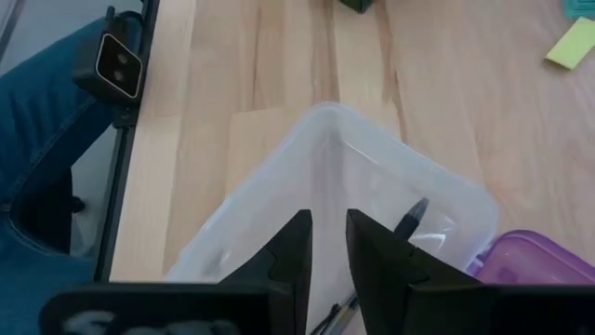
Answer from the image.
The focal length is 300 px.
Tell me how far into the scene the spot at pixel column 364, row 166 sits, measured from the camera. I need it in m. 0.221m
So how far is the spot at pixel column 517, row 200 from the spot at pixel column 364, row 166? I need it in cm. 10.1cm
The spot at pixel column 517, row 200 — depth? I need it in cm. 19.5cm
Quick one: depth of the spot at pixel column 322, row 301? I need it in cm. 19.5cm
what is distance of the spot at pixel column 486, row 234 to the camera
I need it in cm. 18.9cm
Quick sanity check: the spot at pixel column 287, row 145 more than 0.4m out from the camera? no
